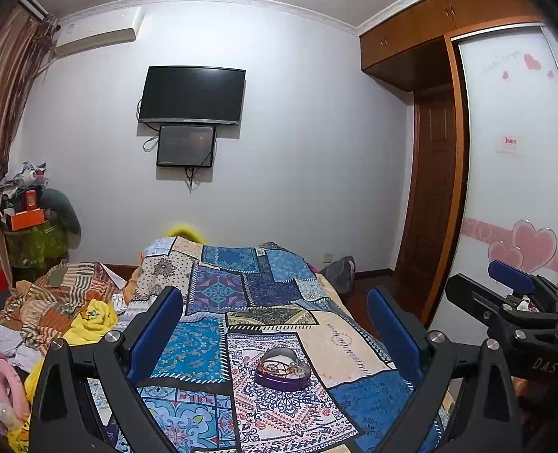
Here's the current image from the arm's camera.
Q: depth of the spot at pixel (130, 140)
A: The camera is separated from the spot at pixel (130, 140) by 1.307 metres.
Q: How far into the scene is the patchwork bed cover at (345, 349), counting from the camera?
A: The distance from the camera to the patchwork bed cover at (345, 349) is 0.467 metres.
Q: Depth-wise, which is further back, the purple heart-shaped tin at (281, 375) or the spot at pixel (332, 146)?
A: Looking at the purple heart-shaped tin at (281, 375) and the spot at pixel (332, 146), the one further back is the spot at pixel (332, 146).
